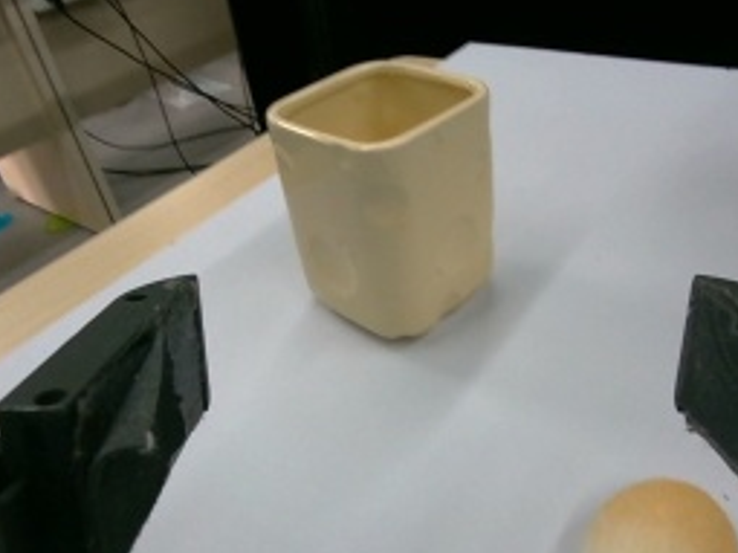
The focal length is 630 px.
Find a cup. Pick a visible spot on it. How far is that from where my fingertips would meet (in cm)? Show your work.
Where the fingertips would meet: at (447, 308), depth ≈ 11.4 cm
Cup: at (366, 259), depth ≈ 28.3 cm
Ahead = object depth - fingertip depth = 28.3 - 11.4 = 16.9 cm
Right of the fingertips ≈ -2.2 cm
Down from the fingertips ≈ -1.1 cm
Straight-line distance = √(ahead² + right² + down²) = √(16.9² + (-2.2)² + (-1.1)²) = 17.1 cm
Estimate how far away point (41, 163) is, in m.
1.694
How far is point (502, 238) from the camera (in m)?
0.381
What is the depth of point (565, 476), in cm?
24.8
